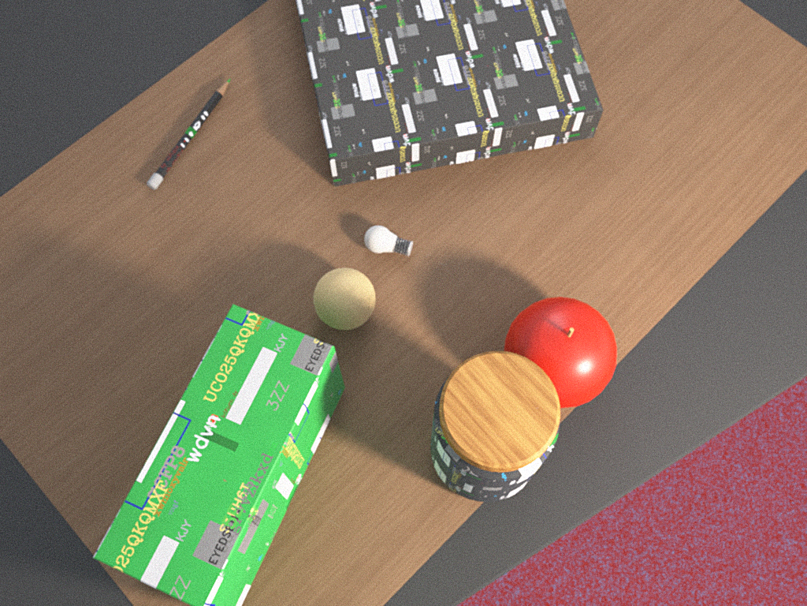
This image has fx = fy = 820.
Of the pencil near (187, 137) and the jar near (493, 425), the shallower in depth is the jar.
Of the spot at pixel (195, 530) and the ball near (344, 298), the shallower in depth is the spot at pixel (195, 530).
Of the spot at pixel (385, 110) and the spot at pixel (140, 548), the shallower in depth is the spot at pixel (140, 548).
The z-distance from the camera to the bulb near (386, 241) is 58.6cm.
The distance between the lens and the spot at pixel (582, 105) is 60.3cm.
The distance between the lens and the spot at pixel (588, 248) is 60.1cm.
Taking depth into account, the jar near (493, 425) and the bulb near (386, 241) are 19.2cm apart.
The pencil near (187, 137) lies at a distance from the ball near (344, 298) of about 19.9cm.
